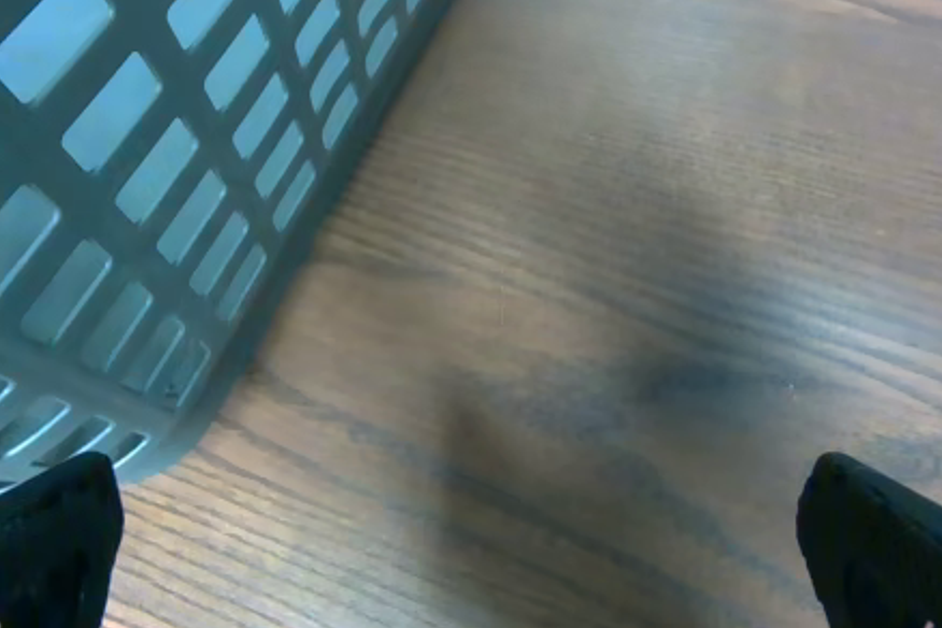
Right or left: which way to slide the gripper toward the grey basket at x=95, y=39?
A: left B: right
A
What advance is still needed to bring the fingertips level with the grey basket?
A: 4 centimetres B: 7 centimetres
B
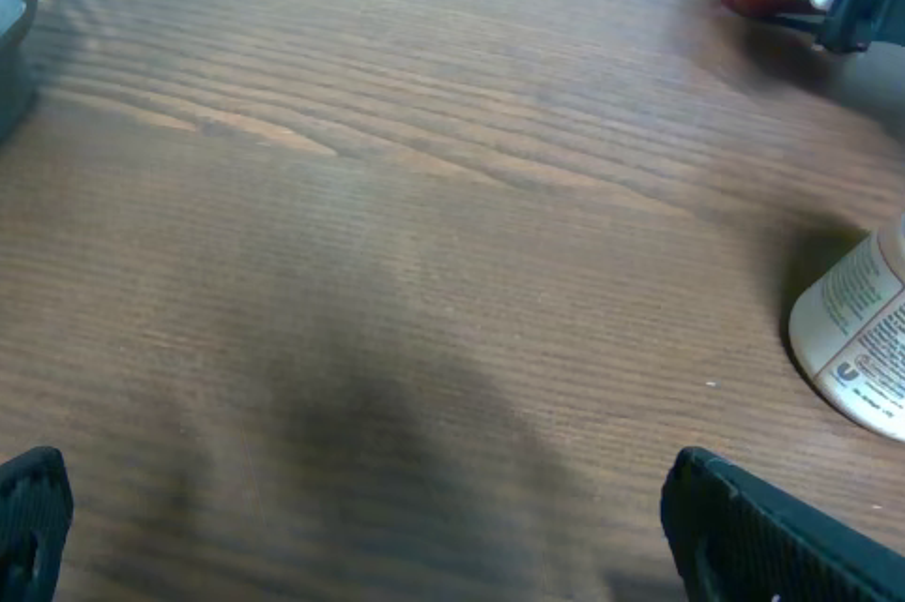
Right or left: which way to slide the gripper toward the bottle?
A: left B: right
B
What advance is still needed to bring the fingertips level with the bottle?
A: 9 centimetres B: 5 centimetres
A
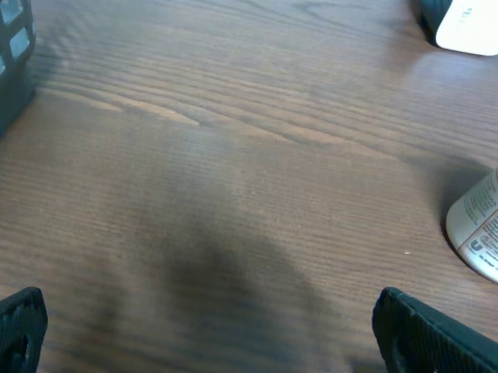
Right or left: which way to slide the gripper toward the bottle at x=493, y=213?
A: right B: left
A
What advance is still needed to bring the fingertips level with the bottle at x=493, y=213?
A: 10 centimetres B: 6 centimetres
A
